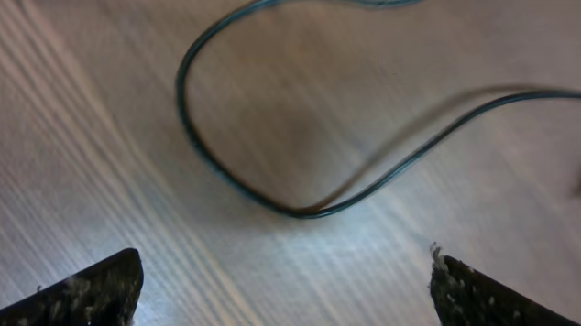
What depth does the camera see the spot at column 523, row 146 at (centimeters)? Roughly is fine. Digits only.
21
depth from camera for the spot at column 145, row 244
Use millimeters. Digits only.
193
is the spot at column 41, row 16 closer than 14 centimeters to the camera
no
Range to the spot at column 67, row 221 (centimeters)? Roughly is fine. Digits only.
19
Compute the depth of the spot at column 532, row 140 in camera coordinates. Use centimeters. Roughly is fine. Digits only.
21
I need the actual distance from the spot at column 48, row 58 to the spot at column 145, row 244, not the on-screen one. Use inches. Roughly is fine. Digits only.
5
